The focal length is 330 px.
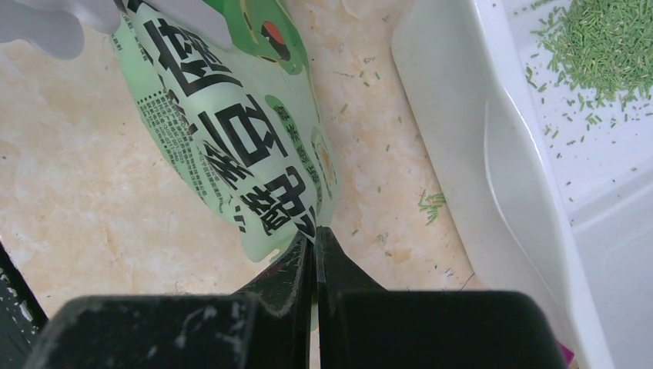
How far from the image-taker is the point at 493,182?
0.181 m

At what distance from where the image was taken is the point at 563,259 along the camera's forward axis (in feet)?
0.534

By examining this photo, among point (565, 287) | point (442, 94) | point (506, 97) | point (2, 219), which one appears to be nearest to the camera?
point (506, 97)

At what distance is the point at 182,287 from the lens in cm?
26.8

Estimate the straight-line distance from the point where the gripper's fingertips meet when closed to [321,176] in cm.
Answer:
2.8

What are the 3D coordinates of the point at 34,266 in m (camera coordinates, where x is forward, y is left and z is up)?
(0.245, 0.218, -0.059)

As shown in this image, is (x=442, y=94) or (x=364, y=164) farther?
(x=364, y=164)

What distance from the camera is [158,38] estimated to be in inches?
4.25

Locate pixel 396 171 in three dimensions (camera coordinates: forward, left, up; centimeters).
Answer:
(29.5, -6.2, 1.3)

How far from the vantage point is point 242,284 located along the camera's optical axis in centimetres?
27.8

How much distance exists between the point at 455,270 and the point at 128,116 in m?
0.311

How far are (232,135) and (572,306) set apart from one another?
0.601ft

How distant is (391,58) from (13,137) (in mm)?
292

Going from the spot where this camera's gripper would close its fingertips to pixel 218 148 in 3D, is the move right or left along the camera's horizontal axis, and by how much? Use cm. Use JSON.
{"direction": "left", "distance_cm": 3.4}

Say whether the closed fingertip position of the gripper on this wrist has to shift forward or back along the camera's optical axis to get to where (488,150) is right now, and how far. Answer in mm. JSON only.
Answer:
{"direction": "forward", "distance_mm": 25}

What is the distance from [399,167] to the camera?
29.5 centimetres

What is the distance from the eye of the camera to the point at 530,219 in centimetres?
17.0

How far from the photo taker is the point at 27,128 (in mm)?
235

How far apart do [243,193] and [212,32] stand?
0.062m

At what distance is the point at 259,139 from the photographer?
4.60 inches

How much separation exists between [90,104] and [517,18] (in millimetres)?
363

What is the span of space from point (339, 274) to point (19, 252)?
0.906ft

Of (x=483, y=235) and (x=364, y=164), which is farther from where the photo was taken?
(x=364, y=164)

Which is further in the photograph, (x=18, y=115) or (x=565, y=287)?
(x=18, y=115)

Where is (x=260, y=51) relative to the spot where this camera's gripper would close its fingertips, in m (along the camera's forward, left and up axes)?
(0.017, 0.029, 0.088)

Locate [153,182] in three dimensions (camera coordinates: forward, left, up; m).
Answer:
(0.256, 0.134, 0.003)

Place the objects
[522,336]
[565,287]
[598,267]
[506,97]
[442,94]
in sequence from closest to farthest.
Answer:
[522,336], [506,97], [565,287], [442,94], [598,267]
